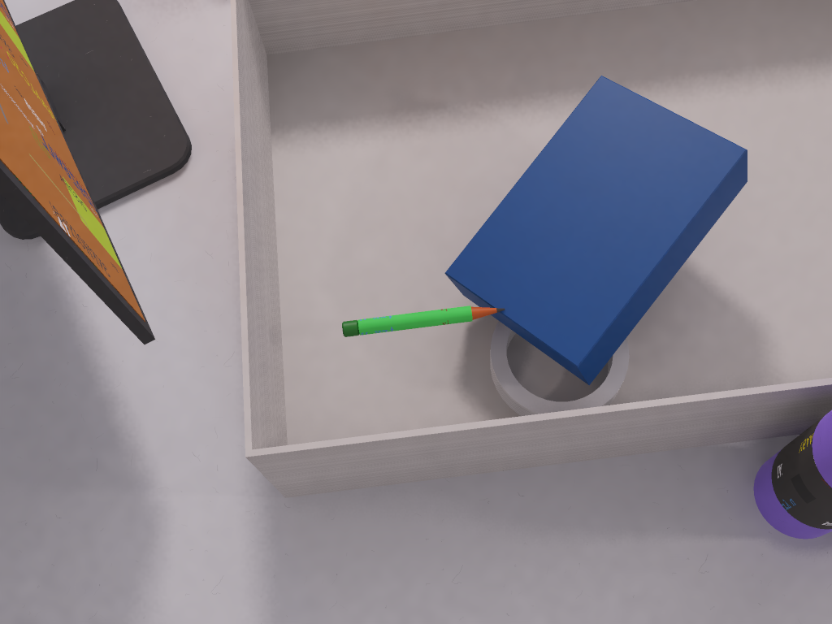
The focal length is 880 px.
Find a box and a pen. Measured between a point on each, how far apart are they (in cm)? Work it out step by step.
Box: at (600, 225), depth: about 58.9 cm
Pen: at (415, 320), depth: about 58.7 cm
Gap across the image: about 13.9 cm
Depth gap = 58.9 - 58.7 = 0.2 cm
Total distance = sqrt(gap across the image^2 + depth gap^2) = sqrt(13.9^2 + 0.2^2) = 13.9 cm
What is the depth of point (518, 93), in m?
0.750
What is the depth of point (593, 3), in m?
0.768
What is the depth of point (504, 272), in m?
0.602
